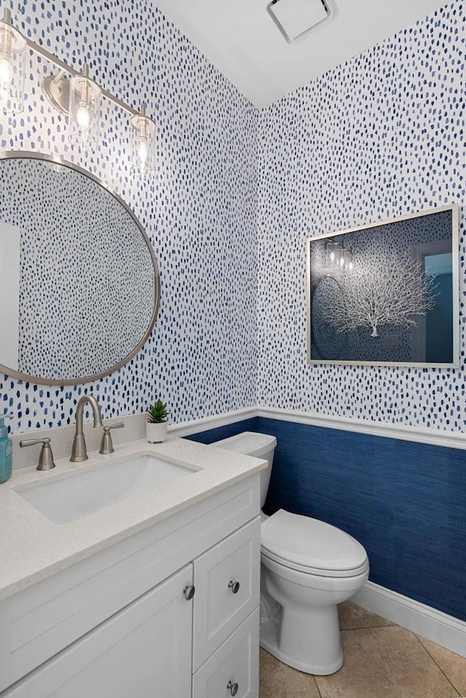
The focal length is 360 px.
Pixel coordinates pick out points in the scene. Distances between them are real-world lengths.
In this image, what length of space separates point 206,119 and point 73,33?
0.70m

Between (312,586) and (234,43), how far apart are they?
243cm

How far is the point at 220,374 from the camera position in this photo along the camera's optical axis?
193cm

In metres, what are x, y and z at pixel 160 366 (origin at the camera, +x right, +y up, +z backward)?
(-0.32, -0.08, -1.60)

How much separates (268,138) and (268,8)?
65cm

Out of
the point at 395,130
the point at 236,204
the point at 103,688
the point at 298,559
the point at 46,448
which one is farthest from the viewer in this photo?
the point at 236,204

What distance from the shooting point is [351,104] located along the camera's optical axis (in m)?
1.85

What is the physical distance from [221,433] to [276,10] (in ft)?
6.45

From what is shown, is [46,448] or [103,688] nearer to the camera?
[103,688]

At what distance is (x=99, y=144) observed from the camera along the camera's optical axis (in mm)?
1355

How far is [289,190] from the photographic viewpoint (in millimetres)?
2093

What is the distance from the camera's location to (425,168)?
1635mm

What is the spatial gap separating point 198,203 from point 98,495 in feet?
4.50

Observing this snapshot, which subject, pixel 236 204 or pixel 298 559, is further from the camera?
pixel 236 204

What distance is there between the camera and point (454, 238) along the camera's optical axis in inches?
60.7

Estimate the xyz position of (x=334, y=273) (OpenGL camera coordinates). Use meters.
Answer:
(0.53, 0.40, -1.90)

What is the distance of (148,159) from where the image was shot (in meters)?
1.45

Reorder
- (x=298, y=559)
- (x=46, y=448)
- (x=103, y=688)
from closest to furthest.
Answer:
(x=103, y=688) → (x=46, y=448) → (x=298, y=559)

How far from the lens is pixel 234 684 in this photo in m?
1.15

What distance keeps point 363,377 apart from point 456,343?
441 millimetres

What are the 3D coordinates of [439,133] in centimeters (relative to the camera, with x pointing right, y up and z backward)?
(91, 95, -159)

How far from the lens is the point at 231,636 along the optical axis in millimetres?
1133
